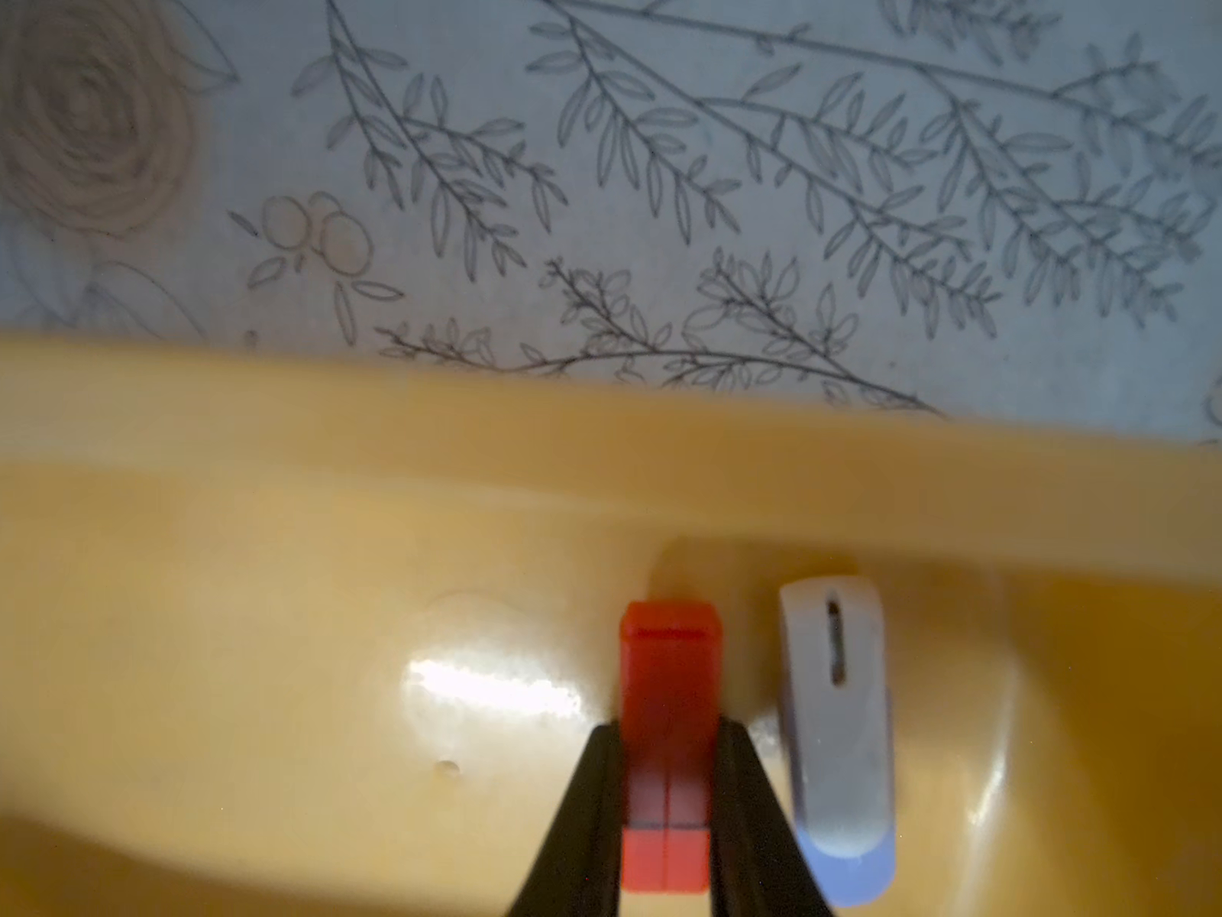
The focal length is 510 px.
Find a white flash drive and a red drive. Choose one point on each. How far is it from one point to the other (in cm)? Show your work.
White flash drive: at (835, 717), depth ~ 8.6 cm
Red drive: at (667, 632), depth ~ 8.4 cm
Gap in the image plane ~ 3.2 cm
Depth gap = 8.6 - 8.4 = 0.2 cm
Total distance = sqrt(gap in the image plane**2 + depth gap**2) = sqrt(3.2**2 + 0.2**2) = 3.2 cm
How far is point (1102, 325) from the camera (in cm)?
8.3
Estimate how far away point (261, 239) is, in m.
0.088
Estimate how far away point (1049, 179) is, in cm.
7.9
